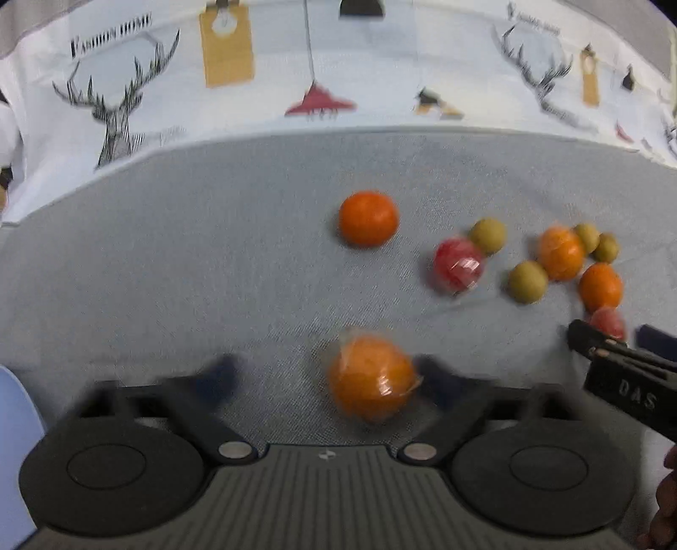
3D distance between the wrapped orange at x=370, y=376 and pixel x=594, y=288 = 17.5 centimetres
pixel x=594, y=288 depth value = 16.2 centimetres
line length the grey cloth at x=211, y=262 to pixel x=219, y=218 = 4.1 centimetres
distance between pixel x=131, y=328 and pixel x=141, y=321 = 0.8 centimetres
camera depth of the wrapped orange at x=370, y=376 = 12.4 centimetres
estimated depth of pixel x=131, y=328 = 16.5 centimetres
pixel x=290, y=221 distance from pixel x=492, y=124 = 28.3 centimetres
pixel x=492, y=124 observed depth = 30.7 centimetres
